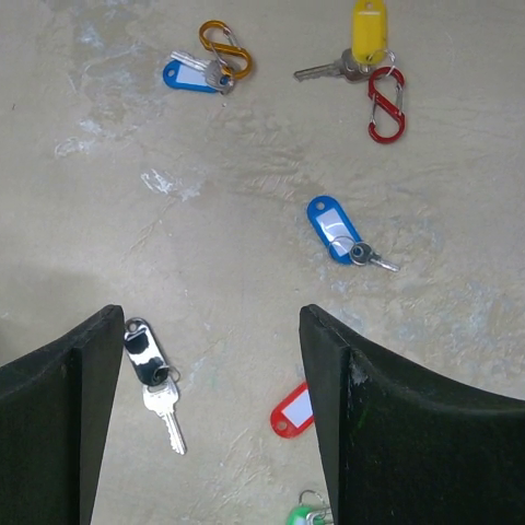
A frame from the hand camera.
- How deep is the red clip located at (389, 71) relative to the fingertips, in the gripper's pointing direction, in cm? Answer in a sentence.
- The fingertips would draw level with the red clip located at (389, 71) after a forward move of 19.6 cm.
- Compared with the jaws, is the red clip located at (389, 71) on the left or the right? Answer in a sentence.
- Horizontally, the red clip located at (389, 71) is offset from the gripper to the right.
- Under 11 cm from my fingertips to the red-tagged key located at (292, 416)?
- No.
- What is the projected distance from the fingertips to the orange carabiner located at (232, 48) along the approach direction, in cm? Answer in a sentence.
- The approach depth from the fingertips to the orange carabiner located at (232, 48) is about 23.0 cm.
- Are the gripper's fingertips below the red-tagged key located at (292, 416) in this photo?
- No.
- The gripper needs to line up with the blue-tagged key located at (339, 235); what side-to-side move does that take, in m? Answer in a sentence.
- The lateral move that lines the hand up with the blue-tagged key located at (339, 235) is 0.082 m to the right.
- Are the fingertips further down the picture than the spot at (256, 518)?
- No.
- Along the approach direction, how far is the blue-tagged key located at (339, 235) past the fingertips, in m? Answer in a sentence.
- In the gripper's forward direction, the gap from the tips to the blue-tagged key located at (339, 235) measures 0.109 m.
